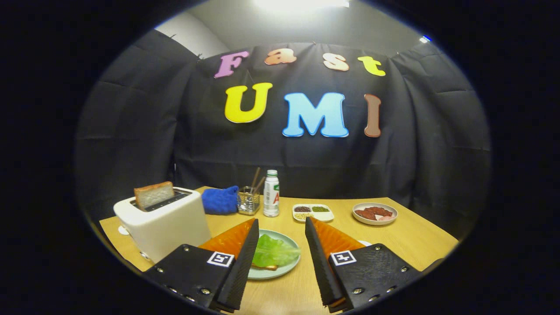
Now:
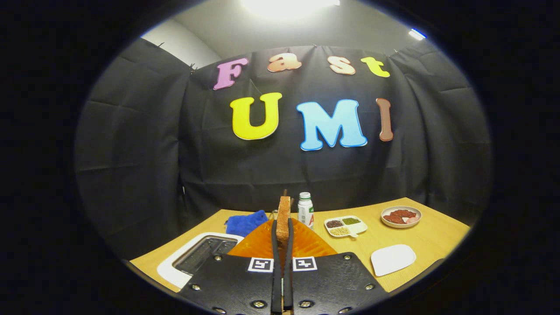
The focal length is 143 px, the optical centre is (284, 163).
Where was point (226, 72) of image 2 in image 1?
[227, 63]
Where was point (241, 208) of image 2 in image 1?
[221, 185]
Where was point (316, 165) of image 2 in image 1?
[295, 151]
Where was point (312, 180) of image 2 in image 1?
[290, 165]
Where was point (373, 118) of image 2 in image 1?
[359, 113]
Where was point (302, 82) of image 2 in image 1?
[294, 75]
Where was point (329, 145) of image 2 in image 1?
[310, 133]
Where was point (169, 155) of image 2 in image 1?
[166, 134]
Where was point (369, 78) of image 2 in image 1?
[362, 75]
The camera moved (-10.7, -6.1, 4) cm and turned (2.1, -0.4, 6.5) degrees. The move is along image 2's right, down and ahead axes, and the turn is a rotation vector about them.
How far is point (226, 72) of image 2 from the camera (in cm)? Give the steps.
In image 1: (227, 63)
Lens distortion: too large to triangulate
Depth by eye: about 78.4 cm
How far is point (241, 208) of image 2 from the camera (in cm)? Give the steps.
In image 1: (221, 185)
Lens distortion: too large to triangulate
Depth by eye: about 78.2 cm
